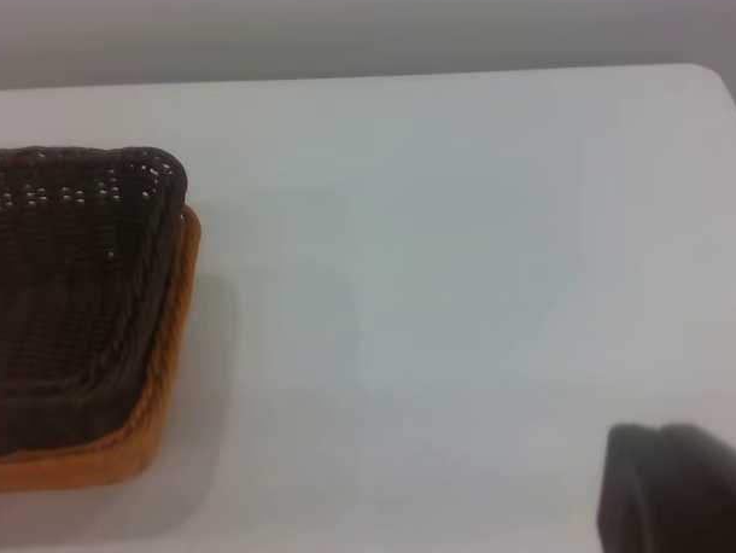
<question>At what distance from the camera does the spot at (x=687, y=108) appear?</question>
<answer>About 0.675 metres</answer>
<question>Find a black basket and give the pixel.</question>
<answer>(x=60, y=285)</answer>
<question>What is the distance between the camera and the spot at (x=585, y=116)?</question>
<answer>About 0.672 metres</answer>
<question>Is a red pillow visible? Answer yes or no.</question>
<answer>No</answer>
